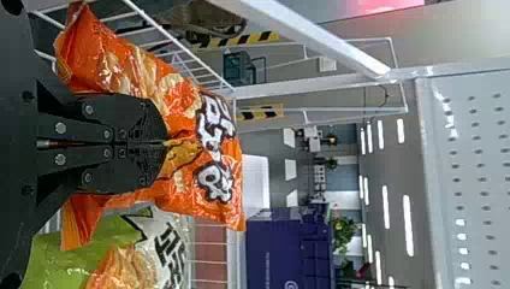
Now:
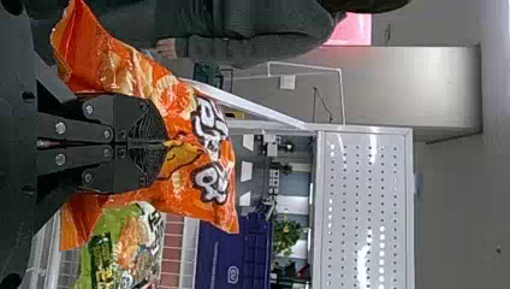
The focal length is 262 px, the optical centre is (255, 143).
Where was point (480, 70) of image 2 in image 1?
out of view
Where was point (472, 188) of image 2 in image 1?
out of view
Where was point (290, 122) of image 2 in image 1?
[371, 64]
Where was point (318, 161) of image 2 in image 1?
[423, 129]
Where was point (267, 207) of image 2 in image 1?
[323, 207]
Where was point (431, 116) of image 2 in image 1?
out of view
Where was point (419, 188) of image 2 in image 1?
hidden
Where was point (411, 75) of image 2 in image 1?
[486, 29]
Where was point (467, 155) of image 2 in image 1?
out of view
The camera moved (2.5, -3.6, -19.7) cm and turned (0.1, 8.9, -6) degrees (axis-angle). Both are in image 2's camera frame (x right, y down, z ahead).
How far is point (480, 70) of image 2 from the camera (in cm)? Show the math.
In image 1: out of view, so can't triangulate
Estimated depth ≈ 203.8 cm
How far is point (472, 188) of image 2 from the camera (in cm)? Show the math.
In image 1: out of view, so can't triangulate
Estimated depth ≈ 207.4 cm
